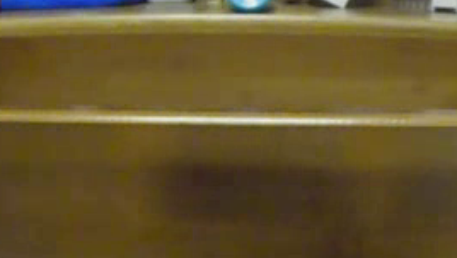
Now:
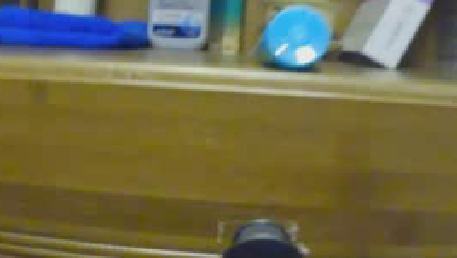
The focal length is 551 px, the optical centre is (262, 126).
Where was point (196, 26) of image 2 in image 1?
out of view
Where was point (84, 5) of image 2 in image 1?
out of view
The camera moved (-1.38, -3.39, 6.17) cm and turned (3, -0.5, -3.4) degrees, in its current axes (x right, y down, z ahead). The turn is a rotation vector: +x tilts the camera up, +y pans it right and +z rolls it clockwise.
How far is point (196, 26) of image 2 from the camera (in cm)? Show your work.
Match in image 1: out of view, so can't triangulate
Estimated depth ≈ 59.9 cm
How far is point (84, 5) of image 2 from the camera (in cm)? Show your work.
Match in image 1: out of view, so can't triangulate
Estimated depth ≈ 59.0 cm
